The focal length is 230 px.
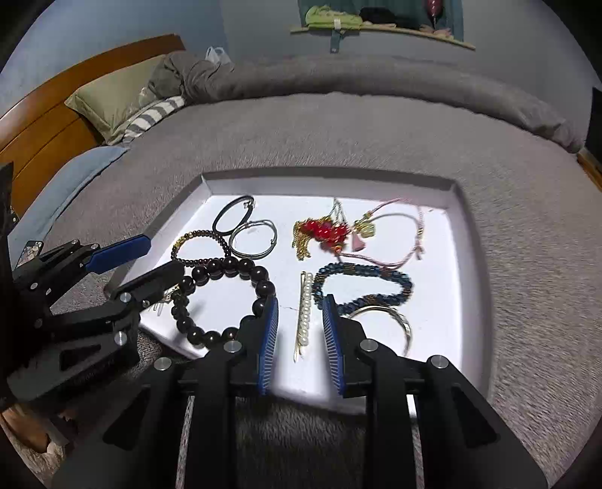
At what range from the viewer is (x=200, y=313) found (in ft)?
0.546

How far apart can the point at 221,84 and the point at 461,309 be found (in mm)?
922

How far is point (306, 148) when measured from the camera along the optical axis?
0.328m

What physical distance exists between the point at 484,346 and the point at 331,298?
9.5cm

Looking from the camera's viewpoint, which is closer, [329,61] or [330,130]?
[330,130]

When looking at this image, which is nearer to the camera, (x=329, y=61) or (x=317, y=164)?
(x=317, y=164)

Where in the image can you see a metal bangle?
(391, 320)

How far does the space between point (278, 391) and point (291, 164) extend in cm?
26.6

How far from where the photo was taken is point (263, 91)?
62.0cm

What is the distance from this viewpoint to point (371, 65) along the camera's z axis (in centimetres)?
49.3

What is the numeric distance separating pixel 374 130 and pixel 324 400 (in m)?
0.393

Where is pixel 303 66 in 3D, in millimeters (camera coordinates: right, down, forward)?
(15, -561, 558)

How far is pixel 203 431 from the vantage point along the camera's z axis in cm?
4.2

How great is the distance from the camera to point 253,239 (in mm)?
211

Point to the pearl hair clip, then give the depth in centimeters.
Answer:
(306, 310), 15.6 centimeters

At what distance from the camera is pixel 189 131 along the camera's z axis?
51.9cm

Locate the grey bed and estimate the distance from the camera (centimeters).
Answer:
(339, 132), 35.8 centimeters

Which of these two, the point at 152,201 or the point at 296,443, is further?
the point at 152,201

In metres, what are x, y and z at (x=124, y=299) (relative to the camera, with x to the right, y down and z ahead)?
(-0.092, 0.028, 0.095)

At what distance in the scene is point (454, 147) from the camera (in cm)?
29.1
